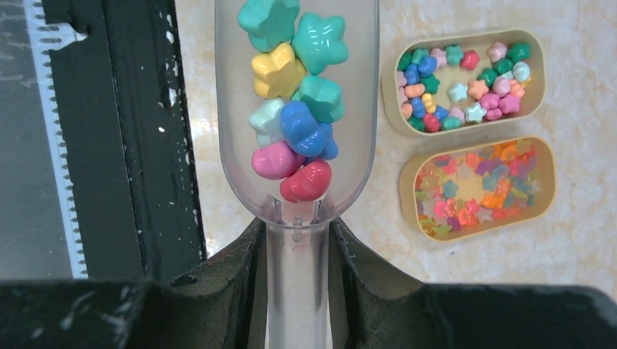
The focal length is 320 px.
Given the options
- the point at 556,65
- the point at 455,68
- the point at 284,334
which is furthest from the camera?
the point at 556,65

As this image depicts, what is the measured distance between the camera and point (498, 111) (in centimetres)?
37.4

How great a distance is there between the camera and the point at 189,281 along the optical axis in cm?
7.2

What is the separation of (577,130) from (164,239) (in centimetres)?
55.0

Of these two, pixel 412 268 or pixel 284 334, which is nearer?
pixel 284 334

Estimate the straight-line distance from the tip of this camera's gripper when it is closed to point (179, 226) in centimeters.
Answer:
23.6

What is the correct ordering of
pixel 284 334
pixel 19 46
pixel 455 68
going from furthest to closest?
pixel 455 68, pixel 19 46, pixel 284 334

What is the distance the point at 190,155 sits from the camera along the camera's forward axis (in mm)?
338

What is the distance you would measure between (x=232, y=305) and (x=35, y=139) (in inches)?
14.09

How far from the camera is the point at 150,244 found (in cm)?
33.4

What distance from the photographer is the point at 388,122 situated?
37.6cm

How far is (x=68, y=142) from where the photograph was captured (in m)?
0.31

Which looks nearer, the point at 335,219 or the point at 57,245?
the point at 335,219

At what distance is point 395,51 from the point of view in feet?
1.22

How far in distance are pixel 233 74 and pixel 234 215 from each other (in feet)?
0.83

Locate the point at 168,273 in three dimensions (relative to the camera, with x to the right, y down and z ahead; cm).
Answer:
(-15.2, 10.5, 34.0)

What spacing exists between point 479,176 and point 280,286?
359mm

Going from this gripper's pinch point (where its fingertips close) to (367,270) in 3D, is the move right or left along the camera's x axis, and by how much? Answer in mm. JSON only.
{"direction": "right", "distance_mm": 20}

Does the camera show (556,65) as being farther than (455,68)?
Yes

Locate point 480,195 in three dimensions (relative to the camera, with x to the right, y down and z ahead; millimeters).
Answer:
(220, 25, 401)

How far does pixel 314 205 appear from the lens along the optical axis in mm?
123

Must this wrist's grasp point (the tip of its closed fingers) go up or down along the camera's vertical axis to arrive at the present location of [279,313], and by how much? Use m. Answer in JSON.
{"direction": "down", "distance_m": 0.032}

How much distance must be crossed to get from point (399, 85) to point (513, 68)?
0.468 ft

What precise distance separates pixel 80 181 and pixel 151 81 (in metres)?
0.12

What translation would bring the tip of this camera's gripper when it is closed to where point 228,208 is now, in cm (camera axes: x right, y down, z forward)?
(-8.5, 1.5, 20.0)

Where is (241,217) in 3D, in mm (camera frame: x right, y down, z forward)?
(-75, 45, 353)

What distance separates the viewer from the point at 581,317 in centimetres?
3.2
